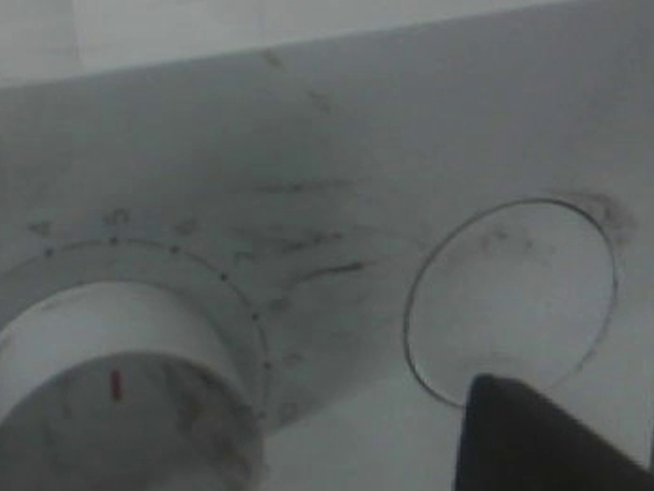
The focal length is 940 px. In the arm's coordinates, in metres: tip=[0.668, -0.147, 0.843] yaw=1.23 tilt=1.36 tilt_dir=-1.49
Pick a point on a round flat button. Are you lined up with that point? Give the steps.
Round flat button: pixel (510, 305)
Spot straight below the gripper: (193, 446)
Gap right in the picture: about -0.014 m (as if seen from straight overhead; perspective puts the point's pixel right of the landing spot)
Gap up in the picture: about -0.003 m
Picture right, in the arm's axes = (cos(yaw), sin(yaw)) = (cos(1.23), sin(1.23)) = (0.334, 0.942)
Picture up, in the arm's axes = (-sin(yaw), cos(yaw)) = (-0.942, 0.334)
Move = gap right * picture right + gap up * picture up = -0.014 * (0.334, 0.942) + (-0.003) * (-0.942, 0.334) = (-0.002, -0.014) m
Goal = tip + move = (0.668, -0.147) + (-0.002, -0.014) = (0.666, -0.161) m
Distance to move = sqrt((-0.002)^2 + (-0.014)^2) = 0.014 m
Lined up (within 0.02 m)? 0.014 < 0.02, so yes
